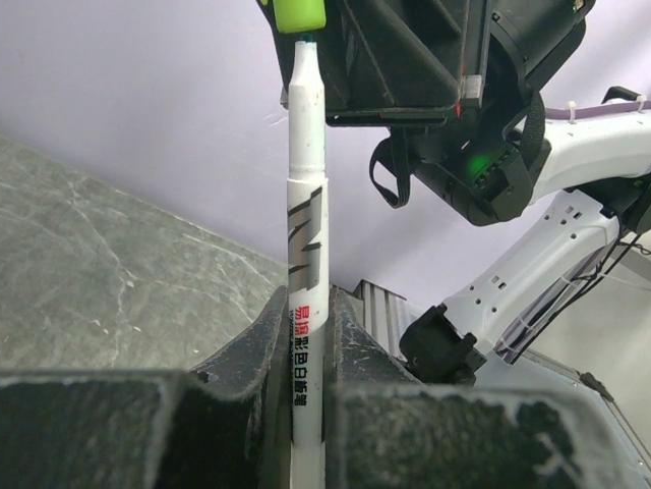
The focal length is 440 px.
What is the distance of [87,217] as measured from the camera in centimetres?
60.1

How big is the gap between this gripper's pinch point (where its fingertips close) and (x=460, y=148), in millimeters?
168

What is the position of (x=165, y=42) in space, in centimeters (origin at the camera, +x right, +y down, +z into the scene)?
(-23.7, -29.9, 65.2)

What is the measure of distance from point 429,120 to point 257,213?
0.618 meters

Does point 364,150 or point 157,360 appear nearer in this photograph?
point 157,360

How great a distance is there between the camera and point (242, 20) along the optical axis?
24.88 inches

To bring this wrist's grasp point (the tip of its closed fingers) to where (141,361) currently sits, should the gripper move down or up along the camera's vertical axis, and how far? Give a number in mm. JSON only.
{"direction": "down", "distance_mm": 99}

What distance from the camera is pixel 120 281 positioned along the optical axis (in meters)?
0.526

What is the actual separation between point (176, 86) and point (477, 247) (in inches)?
21.92

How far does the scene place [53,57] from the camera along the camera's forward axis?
2.218 ft

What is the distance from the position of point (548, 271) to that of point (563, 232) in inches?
1.63

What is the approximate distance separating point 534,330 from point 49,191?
804 mm

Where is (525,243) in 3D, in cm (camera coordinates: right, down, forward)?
(21.2, -0.1, 45.9)

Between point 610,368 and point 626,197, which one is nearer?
point 626,197

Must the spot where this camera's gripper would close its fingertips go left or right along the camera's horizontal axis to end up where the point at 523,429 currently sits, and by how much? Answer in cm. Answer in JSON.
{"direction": "right", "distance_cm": 1.7}

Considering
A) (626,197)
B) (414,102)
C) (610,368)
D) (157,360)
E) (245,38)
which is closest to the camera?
(414,102)

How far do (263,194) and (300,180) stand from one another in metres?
0.652

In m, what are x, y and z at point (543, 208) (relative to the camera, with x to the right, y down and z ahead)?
(0.357, -0.059, 0.708)

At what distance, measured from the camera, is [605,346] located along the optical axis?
1039 mm

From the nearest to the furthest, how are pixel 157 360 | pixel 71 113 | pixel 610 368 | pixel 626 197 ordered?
pixel 626 197 → pixel 157 360 → pixel 71 113 → pixel 610 368

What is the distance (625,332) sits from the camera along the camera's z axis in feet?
3.358

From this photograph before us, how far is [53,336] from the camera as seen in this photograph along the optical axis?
42.4 cm

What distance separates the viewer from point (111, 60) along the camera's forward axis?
0.670 meters

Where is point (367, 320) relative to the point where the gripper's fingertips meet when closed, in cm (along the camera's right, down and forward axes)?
(7.1, 10.3, 55.1)

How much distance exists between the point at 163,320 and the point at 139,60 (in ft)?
1.342

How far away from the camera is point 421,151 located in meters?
0.262

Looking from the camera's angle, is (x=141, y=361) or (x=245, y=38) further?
(x=245, y=38)
